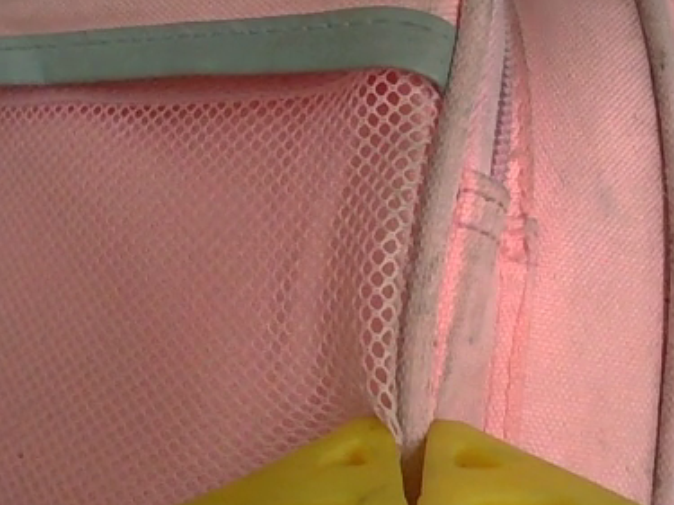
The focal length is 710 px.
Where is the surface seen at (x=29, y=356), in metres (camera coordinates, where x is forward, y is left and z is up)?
(0.125, 0.052, -0.017)

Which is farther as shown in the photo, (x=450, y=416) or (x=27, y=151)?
(x=27, y=151)

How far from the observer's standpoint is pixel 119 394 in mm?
115

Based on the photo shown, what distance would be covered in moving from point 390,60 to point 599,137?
0.147 feet

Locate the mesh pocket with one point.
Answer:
[128,292]

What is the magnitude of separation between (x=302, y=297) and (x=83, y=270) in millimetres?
44

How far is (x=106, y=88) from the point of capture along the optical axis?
0.125m

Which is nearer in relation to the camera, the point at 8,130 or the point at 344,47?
the point at 344,47

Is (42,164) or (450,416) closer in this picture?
(450,416)

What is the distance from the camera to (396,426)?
0.087 metres

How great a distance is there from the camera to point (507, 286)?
11.0 centimetres

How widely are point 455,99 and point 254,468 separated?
0.057m

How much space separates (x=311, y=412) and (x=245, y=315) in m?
0.018

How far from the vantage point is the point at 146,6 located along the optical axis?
0.401 ft

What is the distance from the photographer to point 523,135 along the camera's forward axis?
0.374 ft

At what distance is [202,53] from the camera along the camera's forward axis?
0.113m

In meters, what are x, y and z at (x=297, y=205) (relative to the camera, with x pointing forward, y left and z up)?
(0.103, 0.006, 0.007)

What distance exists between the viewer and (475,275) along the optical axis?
0.095 meters
